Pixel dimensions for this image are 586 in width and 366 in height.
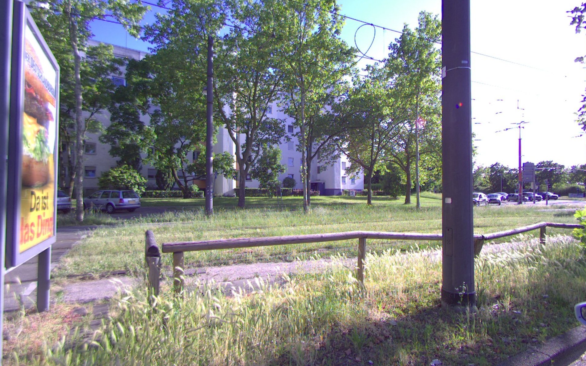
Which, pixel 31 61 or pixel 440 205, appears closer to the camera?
pixel 31 61

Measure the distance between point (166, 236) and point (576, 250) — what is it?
30.5 ft

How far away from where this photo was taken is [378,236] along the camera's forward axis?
27.6 feet

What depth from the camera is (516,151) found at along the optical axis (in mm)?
48494

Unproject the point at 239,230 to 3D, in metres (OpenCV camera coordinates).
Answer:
(-1.73, 1.50, 9.89)

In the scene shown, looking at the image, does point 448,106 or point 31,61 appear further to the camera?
point 448,106

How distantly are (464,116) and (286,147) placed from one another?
49.8 meters

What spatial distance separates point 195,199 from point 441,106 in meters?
28.5

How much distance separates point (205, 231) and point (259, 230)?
67.2 inches

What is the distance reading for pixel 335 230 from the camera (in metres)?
9.63

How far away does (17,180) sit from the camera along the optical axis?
2352 mm

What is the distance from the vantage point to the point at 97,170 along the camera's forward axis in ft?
122

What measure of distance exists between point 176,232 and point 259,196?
2674 centimetres

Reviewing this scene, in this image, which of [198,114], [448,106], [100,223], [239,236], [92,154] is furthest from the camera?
[92,154]

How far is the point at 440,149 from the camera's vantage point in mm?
3510

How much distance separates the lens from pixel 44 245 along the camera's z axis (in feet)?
24.5

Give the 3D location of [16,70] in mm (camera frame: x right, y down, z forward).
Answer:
(-2037, -801, 2263)

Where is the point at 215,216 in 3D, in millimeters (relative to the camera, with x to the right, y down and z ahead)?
(-2957, 1217, 11568)

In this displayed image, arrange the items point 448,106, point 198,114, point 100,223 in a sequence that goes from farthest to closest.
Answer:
point 198,114 → point 100,223 → point 448,106

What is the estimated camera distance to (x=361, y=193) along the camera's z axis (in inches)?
2004

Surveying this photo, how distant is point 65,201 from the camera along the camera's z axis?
13877mm

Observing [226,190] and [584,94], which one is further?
[226,190]

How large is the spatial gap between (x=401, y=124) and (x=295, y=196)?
52.6 feet
